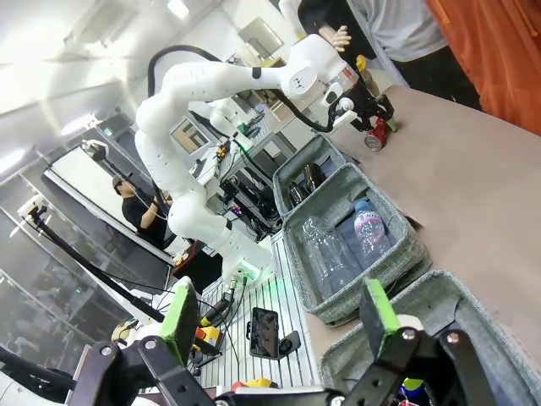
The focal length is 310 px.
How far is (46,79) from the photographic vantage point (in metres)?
2.441

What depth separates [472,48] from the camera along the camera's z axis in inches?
18.56

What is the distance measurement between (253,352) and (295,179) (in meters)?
0.573

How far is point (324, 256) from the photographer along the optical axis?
0.667m

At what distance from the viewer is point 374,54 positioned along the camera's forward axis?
42.63 inches

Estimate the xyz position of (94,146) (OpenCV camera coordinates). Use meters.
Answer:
(-1.328, -0.473, 2.016)

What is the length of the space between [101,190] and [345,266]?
4.123 meters

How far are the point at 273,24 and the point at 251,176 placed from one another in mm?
3909

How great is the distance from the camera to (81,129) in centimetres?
416.3

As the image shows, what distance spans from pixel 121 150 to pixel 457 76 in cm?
511.2

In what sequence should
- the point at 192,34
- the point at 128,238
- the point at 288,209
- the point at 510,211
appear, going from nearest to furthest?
the point at 510,211 < the point at 288,209 < the point at 128,238 < the point at 192,34

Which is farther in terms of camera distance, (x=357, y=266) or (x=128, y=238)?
(x=128, y=238)

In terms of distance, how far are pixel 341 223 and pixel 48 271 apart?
139.90 inches

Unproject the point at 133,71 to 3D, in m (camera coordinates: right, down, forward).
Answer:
(-2.165, -2.170, 4.161)

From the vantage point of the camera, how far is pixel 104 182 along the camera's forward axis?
3.964m

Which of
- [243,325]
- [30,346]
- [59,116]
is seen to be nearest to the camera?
[243,325]

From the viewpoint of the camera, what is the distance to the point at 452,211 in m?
0.494

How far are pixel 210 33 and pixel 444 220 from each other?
5621 millimetres

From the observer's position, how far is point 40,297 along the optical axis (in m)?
2.622

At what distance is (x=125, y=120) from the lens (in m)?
5.253

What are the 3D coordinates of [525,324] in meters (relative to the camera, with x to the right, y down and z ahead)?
(0.327, 0.147, 0.277)

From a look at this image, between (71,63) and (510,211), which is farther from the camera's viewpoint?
(71,63)

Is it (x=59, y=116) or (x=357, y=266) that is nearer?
(x=357, y=266)
